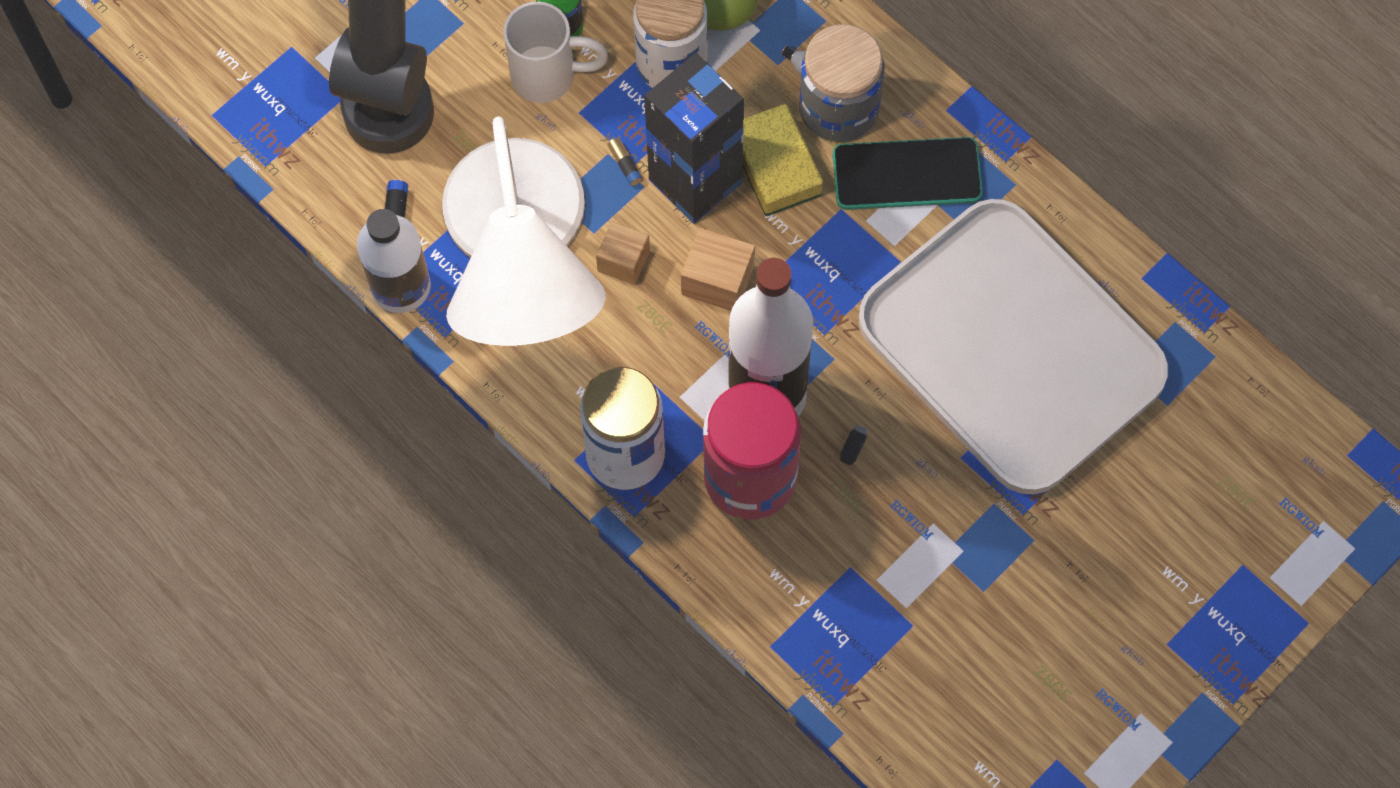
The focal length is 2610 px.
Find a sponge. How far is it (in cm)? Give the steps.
Position in the image: (778, 161)
Edges: (756, 115), (796, 204)
Apparent size = √((796 − 756)² + (204 − 115)²) = 98 px
Physical size ≈ 10.1 cm
Depth = focal length × physical size ÷ apparent size = 2610 × 10.1 ÷ 98 = 269.0 cm
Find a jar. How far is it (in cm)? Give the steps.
Position in the image: (841, 83)
Edges: (834, 140), (848, 25)
Apparent size = √((848 − 834)² + (140 − 25)²) = 116 px
Physical size ≈ 11.9 cm
Depth = focal length × physical size ÷ apparent size = 2610 × 11.9 ÷ 116 = 267.8 cm
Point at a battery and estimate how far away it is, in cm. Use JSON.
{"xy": [624, 161], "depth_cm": 260.8}
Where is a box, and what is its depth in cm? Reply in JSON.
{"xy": [694, 137], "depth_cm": 242.3}
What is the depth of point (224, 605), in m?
3.247
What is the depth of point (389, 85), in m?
2.520
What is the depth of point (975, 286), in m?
2.571
